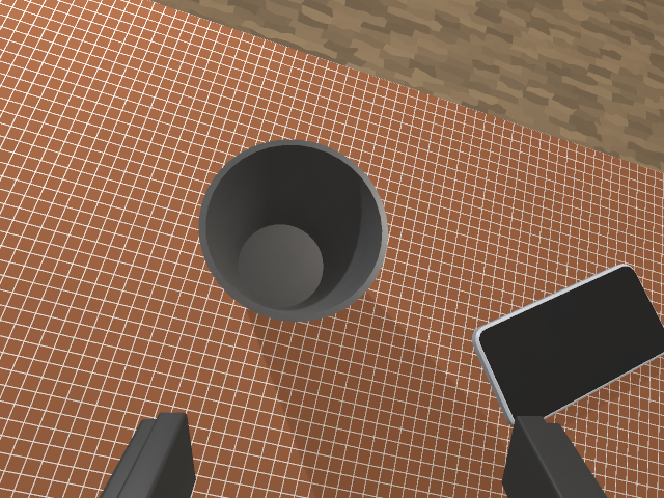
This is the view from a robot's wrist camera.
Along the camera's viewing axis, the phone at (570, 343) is 30.7 cm out.
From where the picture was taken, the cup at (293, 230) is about 29.3 cm away.
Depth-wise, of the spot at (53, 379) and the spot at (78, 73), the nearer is the spot at (53, 379).
